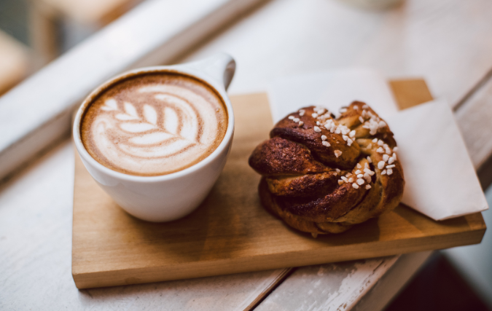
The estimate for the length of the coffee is 3.5 in.
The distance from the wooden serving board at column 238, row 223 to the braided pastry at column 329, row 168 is 2.7 in.
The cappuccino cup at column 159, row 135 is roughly 3.5 in across.
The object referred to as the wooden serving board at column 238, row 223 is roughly 10.2 in long.
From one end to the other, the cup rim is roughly 3.9 in.
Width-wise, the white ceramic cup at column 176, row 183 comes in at 3.5 in.
